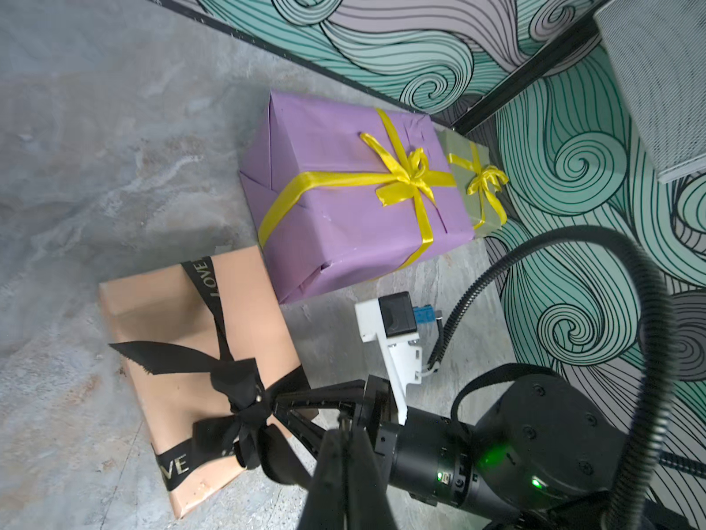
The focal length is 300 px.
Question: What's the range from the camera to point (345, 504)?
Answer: 2.6 in

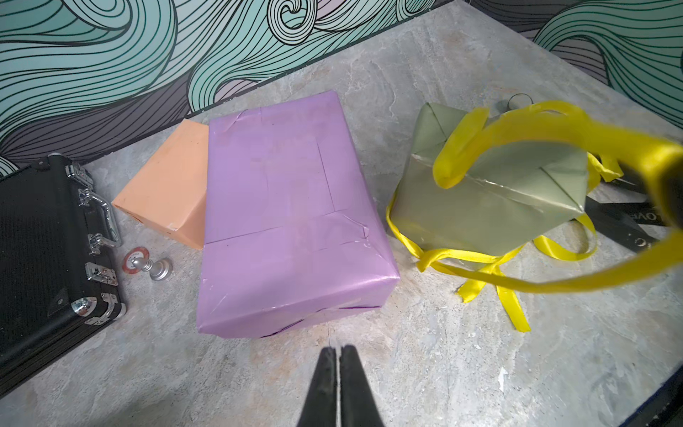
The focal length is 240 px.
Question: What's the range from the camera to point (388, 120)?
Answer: 18.0 in

